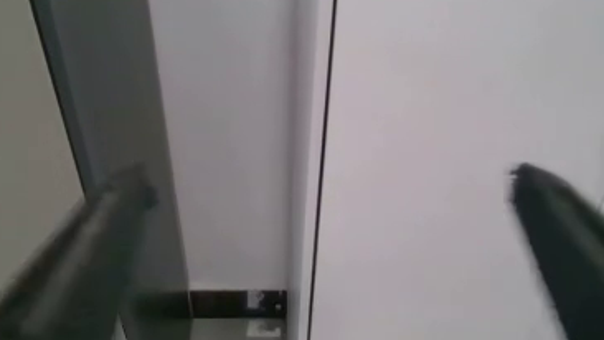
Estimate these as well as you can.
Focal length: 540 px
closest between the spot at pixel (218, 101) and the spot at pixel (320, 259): the spot at pixel (320, 259)
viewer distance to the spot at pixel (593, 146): 397 millimetres
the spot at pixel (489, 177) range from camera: 408 millimetres
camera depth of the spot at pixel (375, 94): 357 millimetres
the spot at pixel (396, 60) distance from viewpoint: 342 millimetres
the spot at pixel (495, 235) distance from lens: 450 millimetres
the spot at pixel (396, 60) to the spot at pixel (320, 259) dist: 187 millimetres
